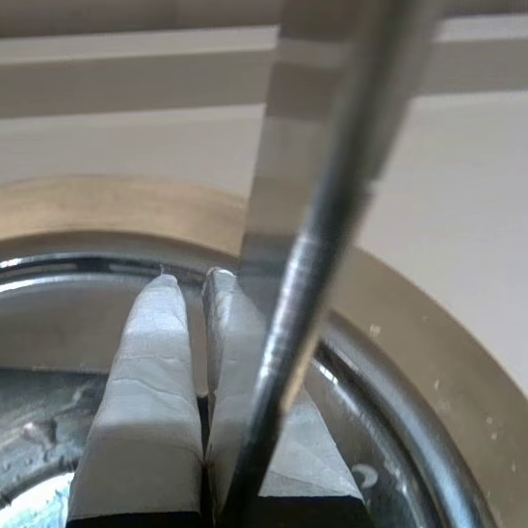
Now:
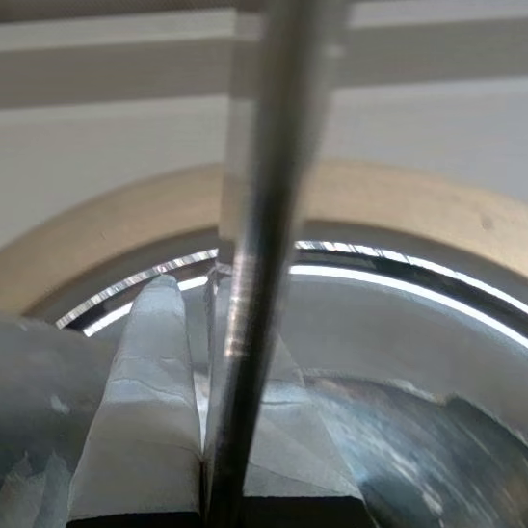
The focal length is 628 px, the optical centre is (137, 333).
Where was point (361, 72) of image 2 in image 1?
[161, 97]
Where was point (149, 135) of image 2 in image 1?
out of view
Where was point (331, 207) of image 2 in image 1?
[120, 220]
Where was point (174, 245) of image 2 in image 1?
out of view
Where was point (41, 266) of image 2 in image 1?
out of view
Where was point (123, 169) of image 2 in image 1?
out of view
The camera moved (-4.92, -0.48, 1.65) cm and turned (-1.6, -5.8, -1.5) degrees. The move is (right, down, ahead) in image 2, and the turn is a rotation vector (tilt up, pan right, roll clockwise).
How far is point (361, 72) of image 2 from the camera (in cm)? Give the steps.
Same point in image 1: (161, 97)
Lens distortion: small
With the camera's turn undone = (161, 97) rotated by (1.6, 5.8, 1.5) degrees = (232, 76)
Disparity in x = 232 - 361 = -129 px
Pixels from centre = 232 - 137 = 95 px
Depth = (focal length * move right - pixels from centre * move ahead) / disparity = (628 * (-4.92) - 95 * 1.65) / (-129) = (-3089.76 - 156.75) / (-129) = -3246.51 / (-129) = 25.2 cm
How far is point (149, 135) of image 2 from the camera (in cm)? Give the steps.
Same point in image 1: out of view, so can't triangulate
Depth: about 25.0 cm
